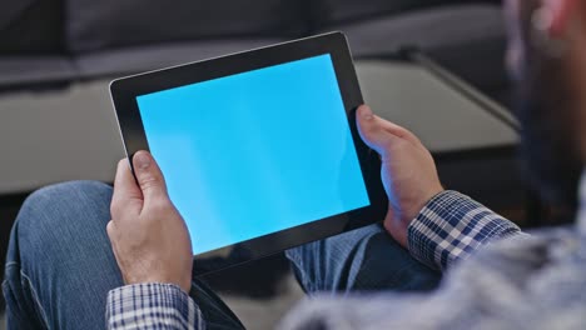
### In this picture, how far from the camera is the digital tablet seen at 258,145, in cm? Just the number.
123.5

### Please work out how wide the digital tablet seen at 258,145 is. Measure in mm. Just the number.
229

